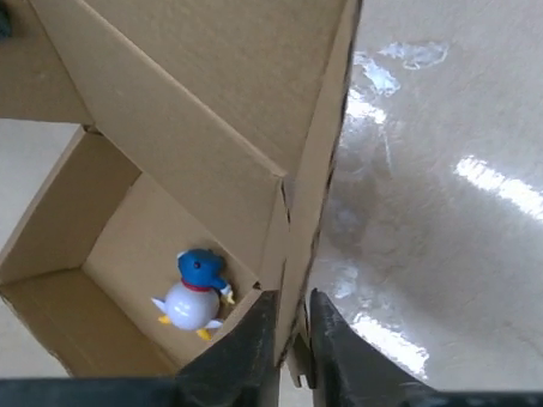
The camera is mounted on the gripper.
Input: What's the range from the camera to the spot at column 451, row 211? No need to be exact. Tell me briefly.
Output: It's roughly 0.22 m from the lens.
Input: Estimate how far from the lens the spot at column 359, row 362 is. No need to be exact. Tell me briefly.
Output: Somewhere near 0.09 m.
Input: The spot at column 252, row 232 — depth? No need to be exact. Tell me briefly.
Output: It's roughly 0.15 m from the lens.
Input: Give the depth of the spot at column 172, row 34 relative to the camera. No need to be exact. Tell me briefly.
Output: Around 0.10 m.
Input: am i right that the spot at column 498, row 307 is further from camera than the spot at column 92, row 102
Output: yep
Input: how far away is the spot at column 19, row 37 from the camera in this shot
No need to be exact. Tell me briefly.
Output: 0.16 m from the camera.
Input: If you stretched a string from the spot at column 172, row 34 straight to the spot at column 359, row 362, how long would it be? No need to be exact. Tell me briefly.
Output: Just about 0.07 m.
